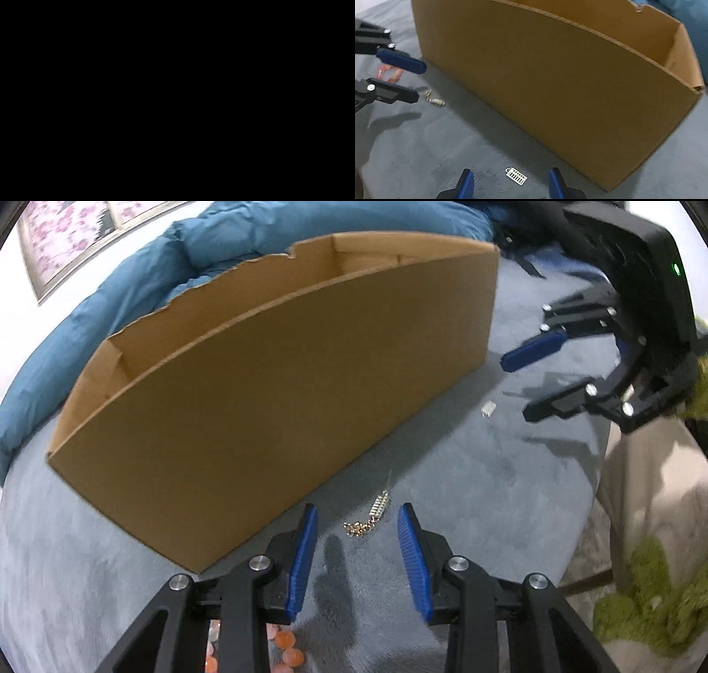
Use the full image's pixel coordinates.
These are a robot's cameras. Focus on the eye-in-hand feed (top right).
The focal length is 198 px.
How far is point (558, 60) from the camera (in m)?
0.103
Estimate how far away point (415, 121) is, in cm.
18.1
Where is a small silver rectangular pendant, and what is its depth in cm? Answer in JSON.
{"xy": [517, 175], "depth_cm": 15.1}
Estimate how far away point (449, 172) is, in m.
0.149
